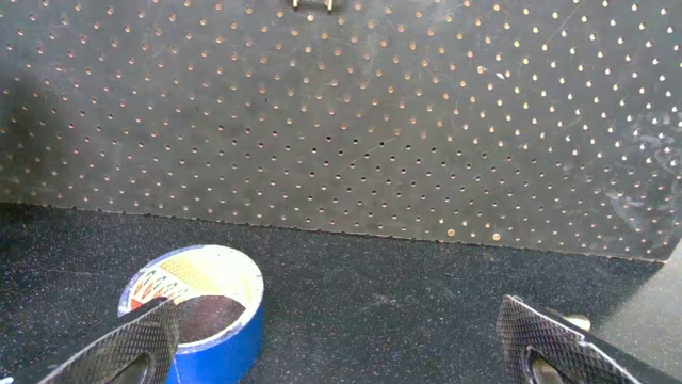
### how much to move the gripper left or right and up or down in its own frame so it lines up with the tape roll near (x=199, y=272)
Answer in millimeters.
left 112 millimeters, down 109 millimeters

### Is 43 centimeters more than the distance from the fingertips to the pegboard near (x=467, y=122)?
yes

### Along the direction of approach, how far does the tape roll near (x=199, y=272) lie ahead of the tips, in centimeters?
13.7 centimeters

